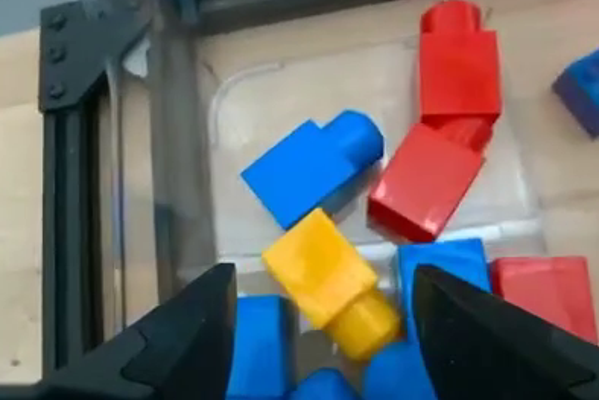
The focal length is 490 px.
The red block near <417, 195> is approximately 0.030 m in width.
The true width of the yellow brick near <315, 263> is 0.029 m.
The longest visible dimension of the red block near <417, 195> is 0.043 m.
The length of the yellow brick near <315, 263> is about 0.054 m.
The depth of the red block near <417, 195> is 0.188 m.
